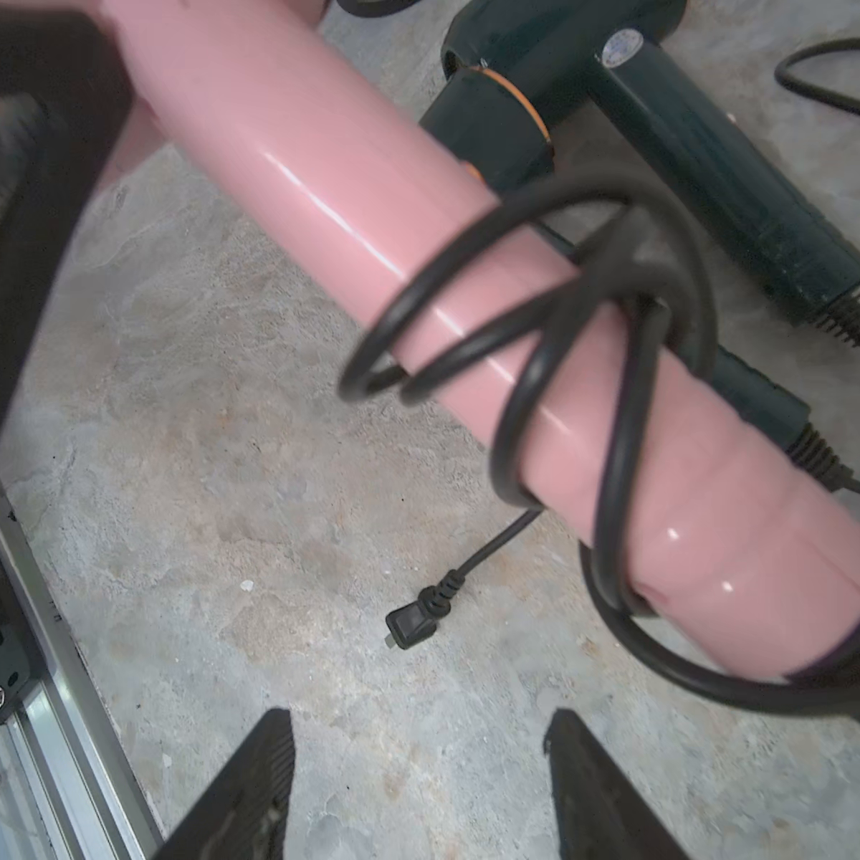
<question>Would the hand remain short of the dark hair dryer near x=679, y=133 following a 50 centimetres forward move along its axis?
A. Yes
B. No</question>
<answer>B</answer>
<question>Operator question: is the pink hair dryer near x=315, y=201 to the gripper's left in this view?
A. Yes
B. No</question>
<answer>A</answer>
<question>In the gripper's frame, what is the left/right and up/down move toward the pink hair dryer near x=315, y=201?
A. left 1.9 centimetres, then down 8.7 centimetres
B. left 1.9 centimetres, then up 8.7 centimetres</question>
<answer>B</answer>
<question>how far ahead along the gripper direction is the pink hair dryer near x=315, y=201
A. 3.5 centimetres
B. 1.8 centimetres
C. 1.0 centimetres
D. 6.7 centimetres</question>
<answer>A</answer>
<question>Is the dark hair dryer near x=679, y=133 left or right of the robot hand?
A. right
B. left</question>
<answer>A</answer>
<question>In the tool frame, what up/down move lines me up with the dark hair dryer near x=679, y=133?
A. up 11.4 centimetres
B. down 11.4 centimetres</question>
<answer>A</answer>
